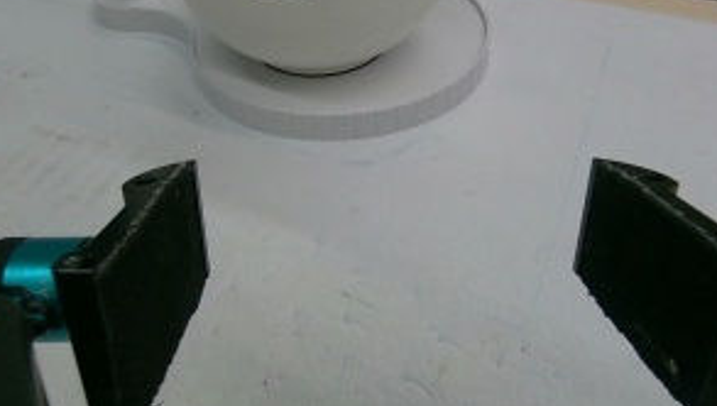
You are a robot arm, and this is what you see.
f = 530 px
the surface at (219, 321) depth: 18.9 cm
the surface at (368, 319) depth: 18.7 cm
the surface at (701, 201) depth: 22.1 cm
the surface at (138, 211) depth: 8.6 cm
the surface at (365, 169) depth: 24.0 cm
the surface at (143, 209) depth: 8.6 cm
